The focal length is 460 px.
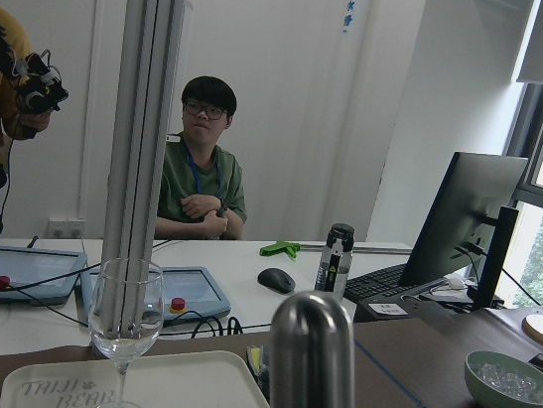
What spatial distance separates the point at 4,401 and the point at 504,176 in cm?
116.1

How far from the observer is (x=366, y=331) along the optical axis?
2.827 ft

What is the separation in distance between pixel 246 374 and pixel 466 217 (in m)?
0.695

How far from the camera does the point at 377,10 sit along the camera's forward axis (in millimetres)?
2361

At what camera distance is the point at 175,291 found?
106.2 centimetres

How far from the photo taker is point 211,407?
0.587m

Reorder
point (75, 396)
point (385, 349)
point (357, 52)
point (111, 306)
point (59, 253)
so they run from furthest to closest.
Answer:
point (357, 52) → point (59, 253) → point (385, 349) → point (75, 396) → point (111, 306)

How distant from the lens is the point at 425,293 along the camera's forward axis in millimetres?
1340

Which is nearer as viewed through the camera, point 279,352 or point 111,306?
point 279,352

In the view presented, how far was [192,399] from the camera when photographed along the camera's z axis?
1.955ft

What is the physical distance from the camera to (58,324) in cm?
89.1

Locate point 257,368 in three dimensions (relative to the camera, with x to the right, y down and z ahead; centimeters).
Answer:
(-2.0, 24.1, 67.0)

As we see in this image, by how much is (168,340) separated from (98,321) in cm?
26.0

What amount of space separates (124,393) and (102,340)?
0.474 ft

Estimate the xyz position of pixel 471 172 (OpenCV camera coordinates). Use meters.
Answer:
(0.436, -0.069, 1.005)

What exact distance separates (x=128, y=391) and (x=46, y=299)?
45.6 cm

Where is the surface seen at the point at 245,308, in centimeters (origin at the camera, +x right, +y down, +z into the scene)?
(-6.1, 24.7, 109.2)

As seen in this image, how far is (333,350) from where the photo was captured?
11.5 cm

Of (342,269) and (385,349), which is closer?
(385,349)

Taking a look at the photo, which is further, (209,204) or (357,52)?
(357,52)

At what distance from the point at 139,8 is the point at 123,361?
15.71 inches

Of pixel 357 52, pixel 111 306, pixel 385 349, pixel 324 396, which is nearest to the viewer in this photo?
pixel 324 396

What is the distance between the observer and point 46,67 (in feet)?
3.773
